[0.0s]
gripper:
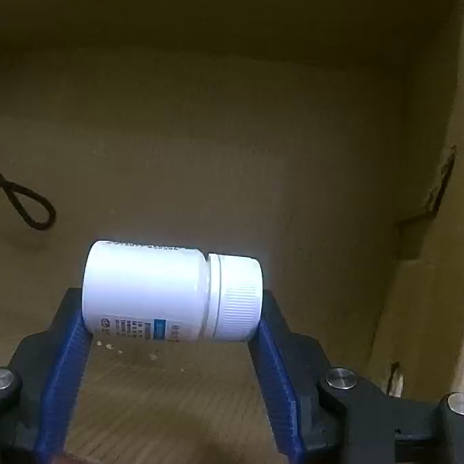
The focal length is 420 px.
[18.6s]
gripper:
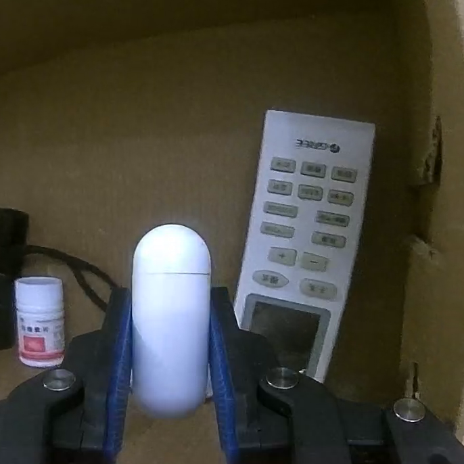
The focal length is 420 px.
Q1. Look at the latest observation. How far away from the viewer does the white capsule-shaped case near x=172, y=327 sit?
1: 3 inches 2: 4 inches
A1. 2

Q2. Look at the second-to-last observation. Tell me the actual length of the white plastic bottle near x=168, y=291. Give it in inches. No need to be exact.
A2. 2 inches.

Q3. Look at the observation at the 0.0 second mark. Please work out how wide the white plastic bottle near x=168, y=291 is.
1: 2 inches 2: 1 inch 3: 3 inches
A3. 2

